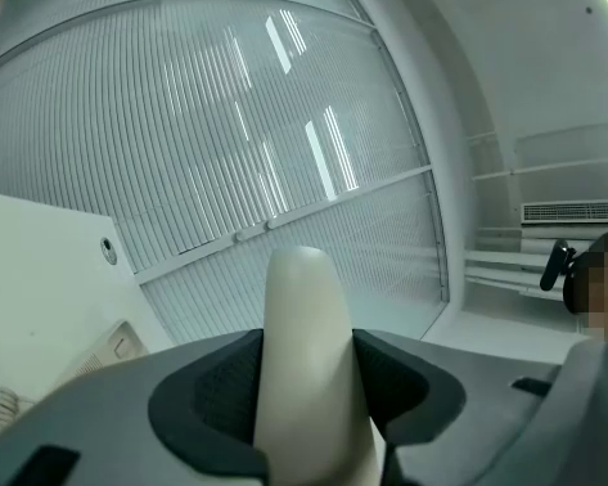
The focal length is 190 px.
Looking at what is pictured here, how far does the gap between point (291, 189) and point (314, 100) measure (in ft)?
1.40

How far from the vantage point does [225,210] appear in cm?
57.6

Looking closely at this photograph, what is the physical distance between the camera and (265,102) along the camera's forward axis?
0.62 m

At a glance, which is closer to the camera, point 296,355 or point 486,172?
point 296,355

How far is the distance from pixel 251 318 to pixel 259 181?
1.521 feet

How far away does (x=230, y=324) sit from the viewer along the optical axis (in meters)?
0.60

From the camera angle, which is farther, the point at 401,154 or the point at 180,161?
the point at 401,154

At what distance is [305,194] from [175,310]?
585mm

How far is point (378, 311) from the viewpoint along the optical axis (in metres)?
0.94

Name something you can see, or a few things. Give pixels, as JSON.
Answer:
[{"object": "handset", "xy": [301, 332]}]

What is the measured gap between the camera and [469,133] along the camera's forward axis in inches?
58.05

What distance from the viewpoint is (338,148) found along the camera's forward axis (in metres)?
0.78

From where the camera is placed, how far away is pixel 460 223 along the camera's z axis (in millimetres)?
1376

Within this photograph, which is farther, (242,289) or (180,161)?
(242,289)

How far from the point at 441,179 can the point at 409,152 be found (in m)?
0.39

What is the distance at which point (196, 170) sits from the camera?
0.53 metres

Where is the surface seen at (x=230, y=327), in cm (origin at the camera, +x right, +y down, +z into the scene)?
(-24.4, 28.1, 60.2)

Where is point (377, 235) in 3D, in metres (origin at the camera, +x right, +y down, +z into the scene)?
(0.361, -0.034, 0.919)
